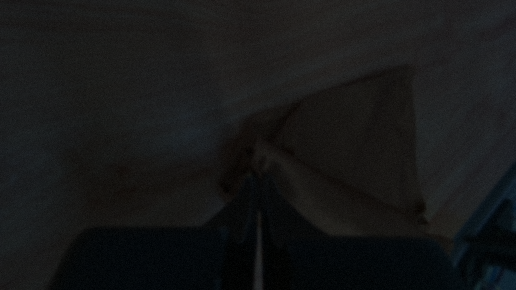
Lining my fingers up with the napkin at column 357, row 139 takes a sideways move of 8.2 centimetres to the right.
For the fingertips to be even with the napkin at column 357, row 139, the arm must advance 6.8 centimetres.
